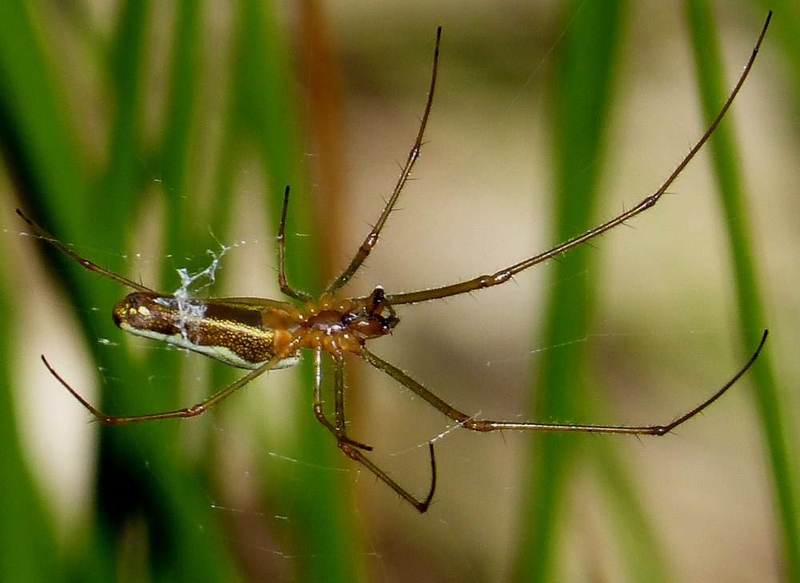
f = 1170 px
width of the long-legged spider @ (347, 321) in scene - 0.026 meters
